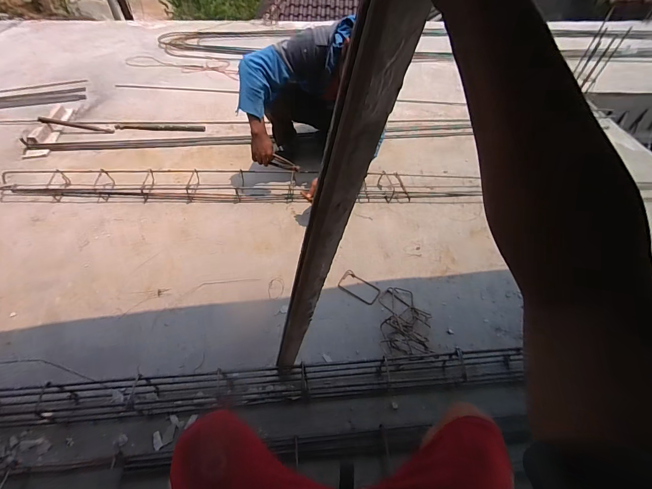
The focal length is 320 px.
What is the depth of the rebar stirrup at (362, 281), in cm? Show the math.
Edges: (341, 277), (377, 300)
True size ≈ 16.5 cm
Size in pixels = √((377 - 341)² + (300 - 277)²) = 43 px
Depth = focal length · true size / size in pixels = 320 · 16.5 / 43 = 122.8 cm
